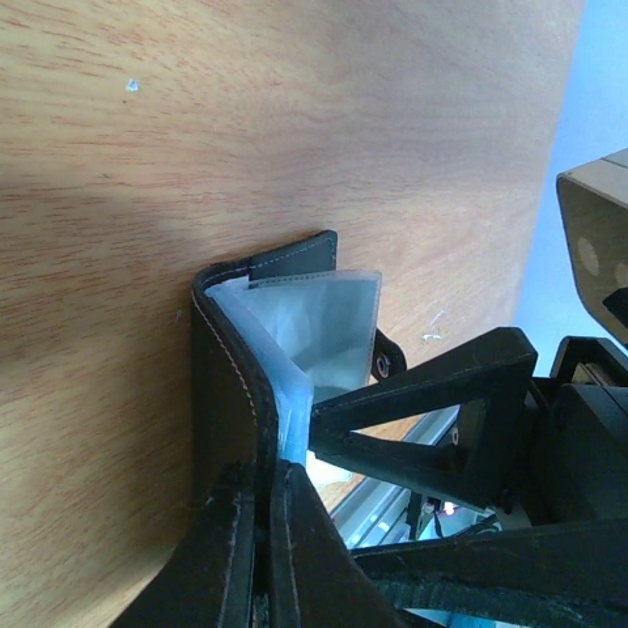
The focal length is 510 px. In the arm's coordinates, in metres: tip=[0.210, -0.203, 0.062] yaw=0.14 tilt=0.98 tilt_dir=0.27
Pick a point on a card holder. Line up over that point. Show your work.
Card holder: at (232, 360)
Going straight down, the gripper lands at: (76, 404)
Error right in the picture ~ 0.014 m
Error up in the picture ~ 0.016 m
Picture right, in the arm's axes = (cos(yaw), sin(yaw)) = (cos(0.14), sin(0.14)) = (0.990, 0.140)
Picture up, in the arm's axes = (-sin(yaw), cos(yaw)) = (-0.140, 0.990)
Move = error right * picture right + error up * picture up = 0.014 * (0.990, 0.140) + 0.016 * (-0.140, 0.990) = (0.012, 0.018) m
Goal = tip + move = (0.210, -0.203) + (0.012, 0.018) = (0.222, -0.185) m
Distance to move = sqrt(0.012**2 + 0.018**2) = 0.022 m
Lined up to begin with (within 0.02 m)? 0.022 >= 0.02, so no
